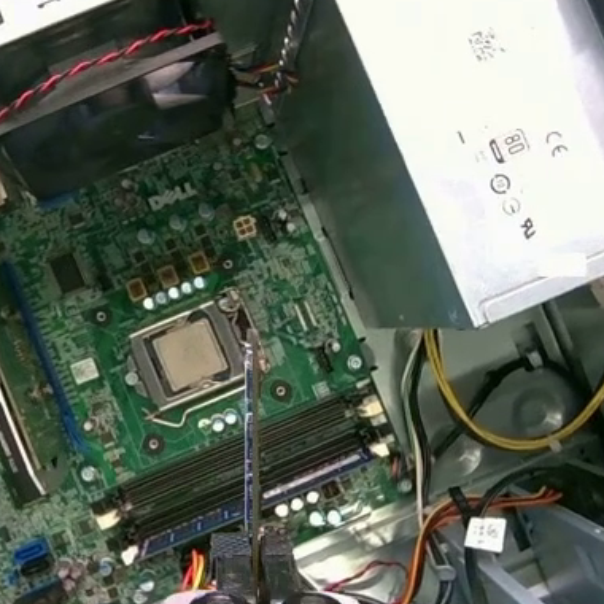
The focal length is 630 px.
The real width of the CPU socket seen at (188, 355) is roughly 5.5 centimeters.
